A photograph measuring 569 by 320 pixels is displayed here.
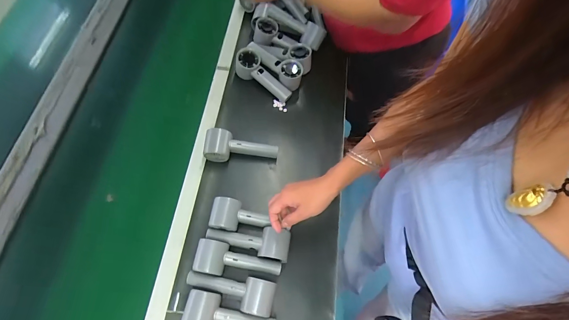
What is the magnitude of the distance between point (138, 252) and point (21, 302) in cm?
27.9

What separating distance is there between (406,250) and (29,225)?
2.582 feet

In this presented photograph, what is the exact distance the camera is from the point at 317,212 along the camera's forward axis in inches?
18.79

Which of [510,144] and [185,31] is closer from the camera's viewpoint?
[510,144]

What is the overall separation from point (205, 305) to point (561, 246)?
1.551 ft

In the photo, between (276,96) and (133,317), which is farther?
(133,317)

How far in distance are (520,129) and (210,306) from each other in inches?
19.20

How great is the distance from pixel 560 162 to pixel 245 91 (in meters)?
0.656

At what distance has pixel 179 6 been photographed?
1106 mm

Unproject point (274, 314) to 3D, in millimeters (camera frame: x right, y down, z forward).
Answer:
(-19, 283, 542)

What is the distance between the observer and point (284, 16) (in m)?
0.774

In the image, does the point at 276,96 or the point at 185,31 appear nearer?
the point at 276,96

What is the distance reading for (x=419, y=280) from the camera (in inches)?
15.83

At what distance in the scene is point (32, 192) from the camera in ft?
2.101

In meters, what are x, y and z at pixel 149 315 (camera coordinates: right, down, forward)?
(-0.242, 0.279, 0.531)

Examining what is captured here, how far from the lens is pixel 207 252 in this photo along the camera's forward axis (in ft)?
1.740

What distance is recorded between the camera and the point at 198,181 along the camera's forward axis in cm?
63.9

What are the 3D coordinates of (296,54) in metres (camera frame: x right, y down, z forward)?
(0.029, -0.260, 0.728)

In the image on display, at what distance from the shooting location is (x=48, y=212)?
0.695 m

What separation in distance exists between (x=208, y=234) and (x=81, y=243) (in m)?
0.431

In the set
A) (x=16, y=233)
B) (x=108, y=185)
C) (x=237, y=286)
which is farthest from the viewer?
(x=108, y=185)

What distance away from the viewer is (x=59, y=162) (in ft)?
2.239

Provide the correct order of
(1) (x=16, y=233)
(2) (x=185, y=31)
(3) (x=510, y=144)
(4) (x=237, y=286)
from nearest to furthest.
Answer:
(3) (x=510, y=144), (4) (x=237, y=286), (1) (x=16, y=233), (2) (x=185, y=31)
